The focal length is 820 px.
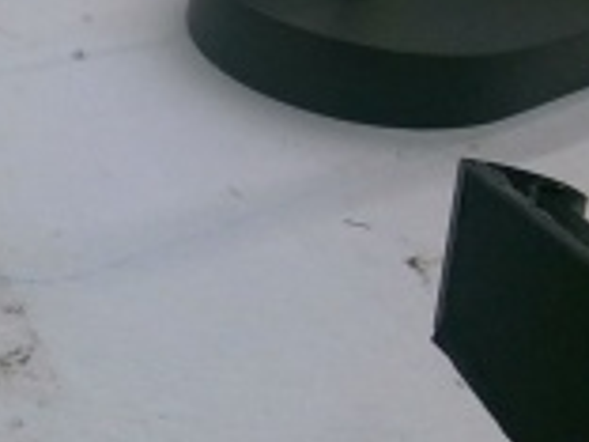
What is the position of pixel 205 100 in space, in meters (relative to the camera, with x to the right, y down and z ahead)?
(-0.033, -0.045, 0.305)

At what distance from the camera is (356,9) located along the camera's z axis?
0.39 meters

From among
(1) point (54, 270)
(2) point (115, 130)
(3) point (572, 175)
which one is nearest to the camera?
(1) point (54, 270)

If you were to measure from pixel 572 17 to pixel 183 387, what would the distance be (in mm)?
304

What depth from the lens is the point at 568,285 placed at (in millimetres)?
91

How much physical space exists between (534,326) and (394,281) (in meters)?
0.15

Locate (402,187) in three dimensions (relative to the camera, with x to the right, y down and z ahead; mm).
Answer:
(33, -11, 281)

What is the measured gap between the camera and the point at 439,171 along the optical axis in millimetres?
292

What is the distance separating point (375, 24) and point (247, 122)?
111 mm

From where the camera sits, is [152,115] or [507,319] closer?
[507,319]

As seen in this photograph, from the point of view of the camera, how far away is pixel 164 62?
323mm

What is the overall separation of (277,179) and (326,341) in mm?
72

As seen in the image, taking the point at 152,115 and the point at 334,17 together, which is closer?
the point at 152,115

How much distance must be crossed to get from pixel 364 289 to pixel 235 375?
0.168 feet

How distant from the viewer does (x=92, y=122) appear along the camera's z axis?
0.918 feet

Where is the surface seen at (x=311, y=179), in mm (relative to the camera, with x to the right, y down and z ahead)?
(4, -14, 276)

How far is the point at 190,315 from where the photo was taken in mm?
216

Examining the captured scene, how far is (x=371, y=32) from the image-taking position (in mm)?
372

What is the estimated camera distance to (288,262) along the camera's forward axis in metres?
0.24

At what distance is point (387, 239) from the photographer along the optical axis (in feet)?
0.85

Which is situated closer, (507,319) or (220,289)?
(507,319)

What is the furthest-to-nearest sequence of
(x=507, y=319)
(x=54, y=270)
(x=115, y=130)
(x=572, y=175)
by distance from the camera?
(x=572, y=175) → (x=115, y=130) → (x=54, y=270) → (x=507, y=319)

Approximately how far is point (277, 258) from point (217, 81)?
0.342 ft
